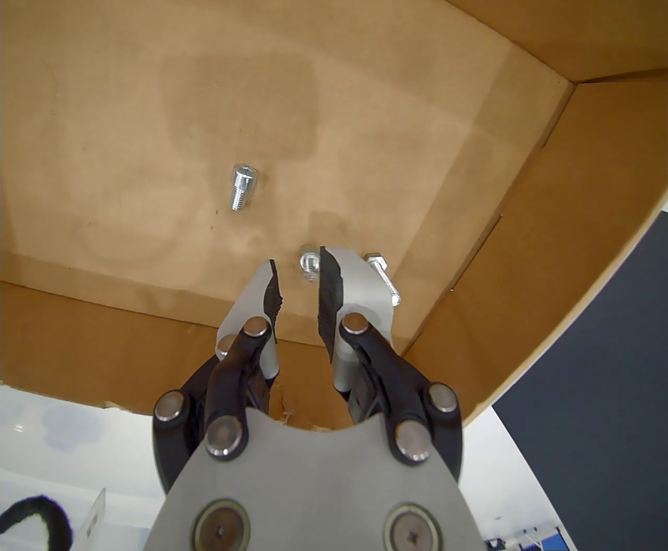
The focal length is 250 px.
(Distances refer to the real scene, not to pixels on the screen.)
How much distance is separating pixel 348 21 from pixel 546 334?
0.522 ft

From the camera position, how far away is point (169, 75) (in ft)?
0.338

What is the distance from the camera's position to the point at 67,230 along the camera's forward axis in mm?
133

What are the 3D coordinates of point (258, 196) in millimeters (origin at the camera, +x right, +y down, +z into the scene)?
(-32, -38, 131)

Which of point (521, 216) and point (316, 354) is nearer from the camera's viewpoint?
point (521, 216)

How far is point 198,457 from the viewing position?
0.180 feet

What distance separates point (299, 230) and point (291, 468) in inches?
4.31

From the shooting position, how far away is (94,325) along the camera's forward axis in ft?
0.472

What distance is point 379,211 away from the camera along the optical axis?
0.138 metres

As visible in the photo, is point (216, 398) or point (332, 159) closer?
point (216, 398)

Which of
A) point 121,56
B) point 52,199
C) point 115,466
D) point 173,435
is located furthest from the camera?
point 115,466

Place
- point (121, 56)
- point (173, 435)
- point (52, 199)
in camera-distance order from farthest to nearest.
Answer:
point (52, 199)
point (121, 56)
point (173, 435)

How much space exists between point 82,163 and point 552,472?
107.9 centimetres

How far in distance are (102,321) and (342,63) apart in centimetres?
19.0

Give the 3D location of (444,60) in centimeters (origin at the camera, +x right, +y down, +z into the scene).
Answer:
(5.7, -9.4, 10.5)

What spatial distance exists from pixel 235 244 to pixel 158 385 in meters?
0.083

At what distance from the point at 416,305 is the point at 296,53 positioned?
0.157 m

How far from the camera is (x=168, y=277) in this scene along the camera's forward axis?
0.495 ft

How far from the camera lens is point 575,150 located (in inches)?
4.13

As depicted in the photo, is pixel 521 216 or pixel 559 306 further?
pixel 521 216

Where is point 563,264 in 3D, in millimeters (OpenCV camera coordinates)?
(109, -2, 103)

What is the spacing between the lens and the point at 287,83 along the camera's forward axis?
10.7 cm

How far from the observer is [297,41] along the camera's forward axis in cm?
10.0
